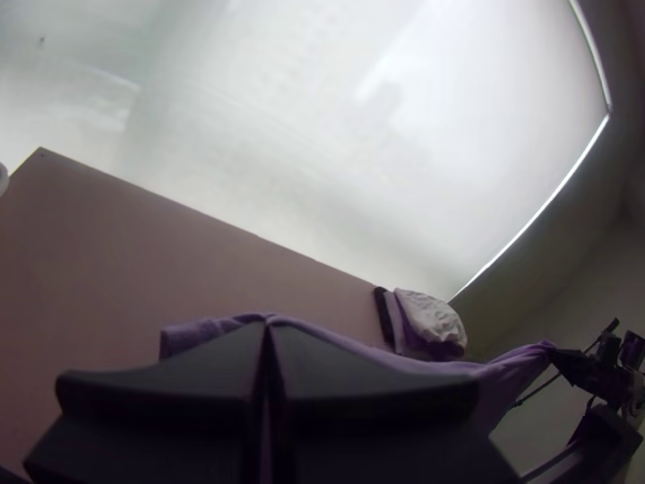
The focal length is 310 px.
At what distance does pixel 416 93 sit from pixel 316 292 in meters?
0.538

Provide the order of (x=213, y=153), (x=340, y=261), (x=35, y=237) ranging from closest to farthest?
(x=35, y=237), (x=213, y=153), (x=340, y=261)

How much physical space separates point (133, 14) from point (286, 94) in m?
0.377

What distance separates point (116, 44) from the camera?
0.428 meters

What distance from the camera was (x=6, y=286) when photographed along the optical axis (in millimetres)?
228

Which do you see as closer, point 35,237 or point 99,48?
point 35,237

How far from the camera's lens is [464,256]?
113.7 cm

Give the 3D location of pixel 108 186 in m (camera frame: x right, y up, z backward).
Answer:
(-0.394, 0.108, -0.472)

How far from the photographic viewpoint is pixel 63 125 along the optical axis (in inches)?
19.12

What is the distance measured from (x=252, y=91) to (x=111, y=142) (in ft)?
1.127

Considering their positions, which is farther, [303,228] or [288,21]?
[303,228]

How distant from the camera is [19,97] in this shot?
1.280 feet

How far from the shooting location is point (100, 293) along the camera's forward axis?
0.335m

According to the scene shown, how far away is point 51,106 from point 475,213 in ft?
4.222

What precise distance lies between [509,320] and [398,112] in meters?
1.304

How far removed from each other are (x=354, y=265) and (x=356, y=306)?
0.878 ft

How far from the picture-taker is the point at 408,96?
68.3 centimetres

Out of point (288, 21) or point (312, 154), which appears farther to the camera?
point (312, 154)

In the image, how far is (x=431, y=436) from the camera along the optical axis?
40mm

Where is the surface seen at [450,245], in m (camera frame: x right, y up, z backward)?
(0.472, -0.010, -1.070)

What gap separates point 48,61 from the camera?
380 millimetres

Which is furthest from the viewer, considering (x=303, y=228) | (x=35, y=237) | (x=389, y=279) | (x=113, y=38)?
(x=389, y=279)

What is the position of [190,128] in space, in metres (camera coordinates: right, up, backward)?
(-0.282, 0.254, -0.603)
